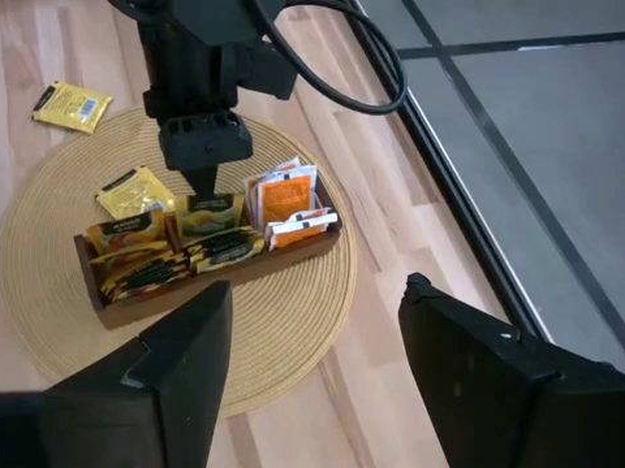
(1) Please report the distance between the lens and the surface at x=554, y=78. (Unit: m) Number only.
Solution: 2.250
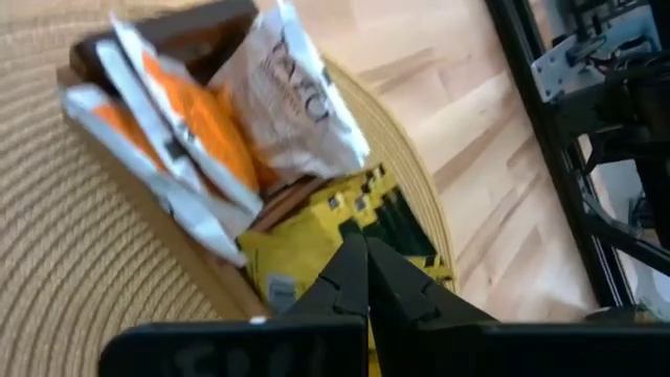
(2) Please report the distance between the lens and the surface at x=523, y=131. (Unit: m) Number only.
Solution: 0.409
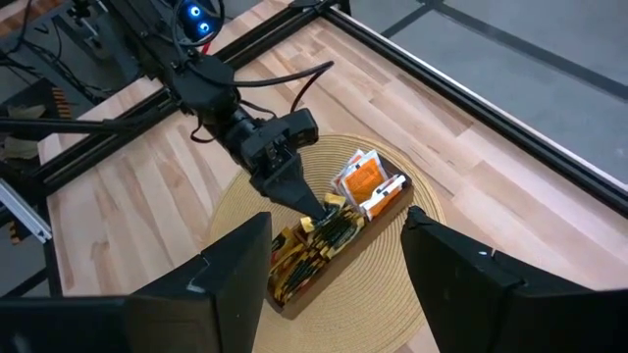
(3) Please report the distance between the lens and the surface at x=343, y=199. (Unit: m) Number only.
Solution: 0.411
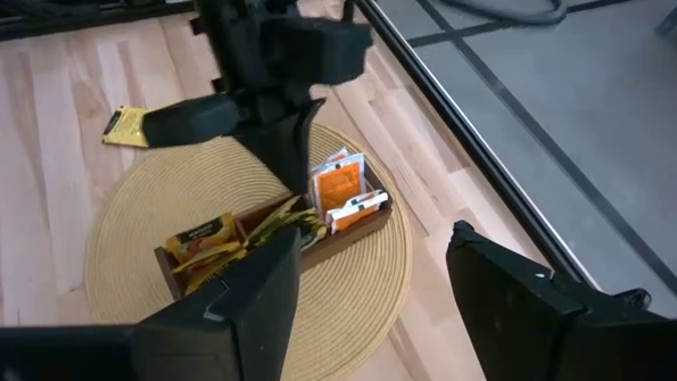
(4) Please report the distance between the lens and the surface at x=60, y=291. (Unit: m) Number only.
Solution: 0.389
